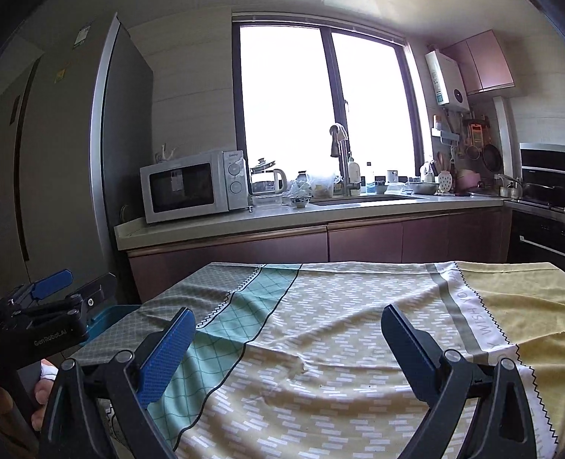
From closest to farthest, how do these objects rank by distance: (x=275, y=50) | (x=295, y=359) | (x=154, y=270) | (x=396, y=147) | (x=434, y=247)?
(x=295, y=359), (x=154, y=270), (x=434, y=247), (x=275, y=50), (x=396, y=147)

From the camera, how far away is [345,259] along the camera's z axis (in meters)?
0.82

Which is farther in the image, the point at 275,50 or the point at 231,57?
the point at 275,50

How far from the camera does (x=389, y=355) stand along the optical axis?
0.21 m

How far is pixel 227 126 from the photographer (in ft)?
3.91

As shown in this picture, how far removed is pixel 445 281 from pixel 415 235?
0.61 metres

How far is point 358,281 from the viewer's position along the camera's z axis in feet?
1.33

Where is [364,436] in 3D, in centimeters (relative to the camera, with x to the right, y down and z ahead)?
(6.5, 16.3, 11.7)

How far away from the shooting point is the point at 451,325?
226 mm

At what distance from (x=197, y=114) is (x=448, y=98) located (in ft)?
6.02

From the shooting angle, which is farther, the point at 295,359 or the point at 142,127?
the point at 142,127

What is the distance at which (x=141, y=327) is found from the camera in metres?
0.29

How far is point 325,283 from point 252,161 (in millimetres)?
1109

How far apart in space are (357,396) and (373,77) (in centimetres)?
195.2

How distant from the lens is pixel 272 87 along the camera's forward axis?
4.274 feet

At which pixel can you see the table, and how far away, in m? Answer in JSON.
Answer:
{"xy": [323, 346], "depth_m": 0.245}

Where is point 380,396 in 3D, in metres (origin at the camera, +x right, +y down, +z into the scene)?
(0.087, 0.146, 0.150)

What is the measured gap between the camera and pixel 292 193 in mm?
1259
